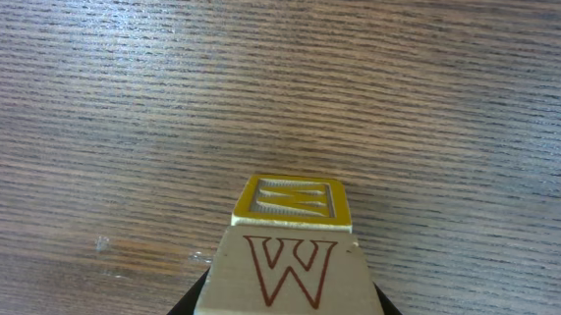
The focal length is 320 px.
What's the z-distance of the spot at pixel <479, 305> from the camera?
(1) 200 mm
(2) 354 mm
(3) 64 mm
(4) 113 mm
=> (4) 113 mm
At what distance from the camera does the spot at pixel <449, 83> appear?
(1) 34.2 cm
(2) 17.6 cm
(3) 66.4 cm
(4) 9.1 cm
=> (4) 9.1 cm
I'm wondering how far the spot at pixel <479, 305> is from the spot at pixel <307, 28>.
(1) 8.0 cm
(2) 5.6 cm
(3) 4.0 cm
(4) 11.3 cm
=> (4) 11.3 cm
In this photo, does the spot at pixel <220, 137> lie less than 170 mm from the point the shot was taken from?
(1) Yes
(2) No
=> (1) Yes
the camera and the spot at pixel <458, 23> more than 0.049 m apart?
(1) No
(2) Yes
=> (2) Yes
